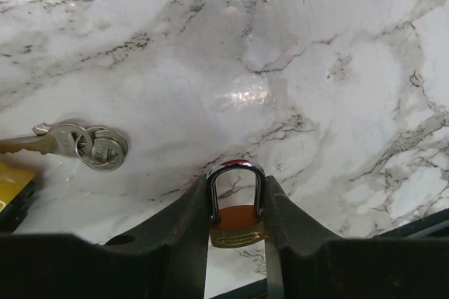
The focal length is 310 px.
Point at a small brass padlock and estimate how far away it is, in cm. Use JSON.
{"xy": [237, 226], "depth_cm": 15.7}
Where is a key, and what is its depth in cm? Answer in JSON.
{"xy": [56, 139], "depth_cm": 13.8}
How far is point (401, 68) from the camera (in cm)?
19.4
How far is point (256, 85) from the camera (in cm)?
16.5
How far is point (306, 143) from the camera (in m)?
0.190
